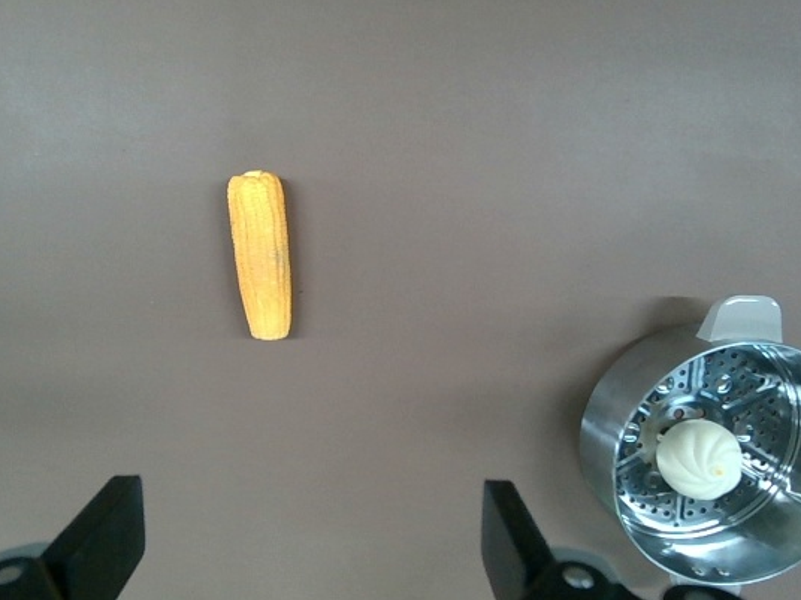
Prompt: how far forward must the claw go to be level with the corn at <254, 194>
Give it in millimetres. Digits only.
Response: 356

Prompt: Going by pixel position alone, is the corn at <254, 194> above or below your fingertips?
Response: above

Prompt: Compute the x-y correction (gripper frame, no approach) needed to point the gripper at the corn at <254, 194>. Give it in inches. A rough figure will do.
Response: 3 to the left, 4 up

